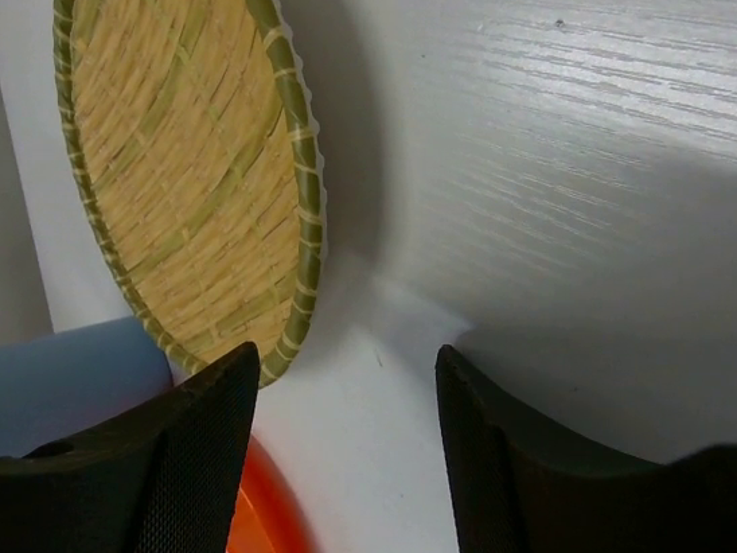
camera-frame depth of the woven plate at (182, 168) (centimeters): 20.7
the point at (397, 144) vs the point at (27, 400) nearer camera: point at (397, 144)
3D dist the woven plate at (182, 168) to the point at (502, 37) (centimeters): 13.9
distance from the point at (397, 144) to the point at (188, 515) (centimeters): 9.8
